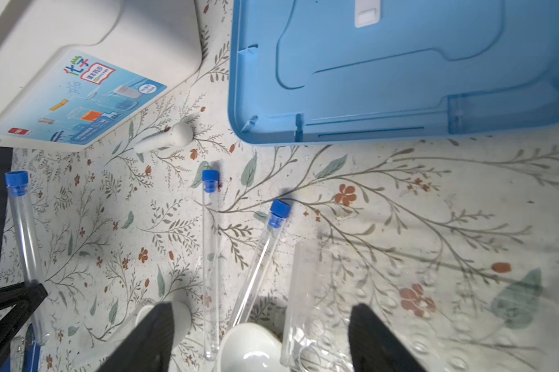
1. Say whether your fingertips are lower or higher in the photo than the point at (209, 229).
lower
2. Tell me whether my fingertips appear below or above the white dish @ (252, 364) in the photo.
above
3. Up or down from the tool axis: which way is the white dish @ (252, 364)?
down
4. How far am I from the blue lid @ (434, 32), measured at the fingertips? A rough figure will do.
about 8 in
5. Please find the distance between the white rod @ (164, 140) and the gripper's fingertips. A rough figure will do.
about 9 in
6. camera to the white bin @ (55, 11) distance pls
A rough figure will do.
about 7 in
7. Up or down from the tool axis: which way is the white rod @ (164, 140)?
down
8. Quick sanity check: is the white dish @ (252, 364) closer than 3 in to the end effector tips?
no
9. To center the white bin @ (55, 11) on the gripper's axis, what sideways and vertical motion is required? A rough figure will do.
left 6 in and up 4 in
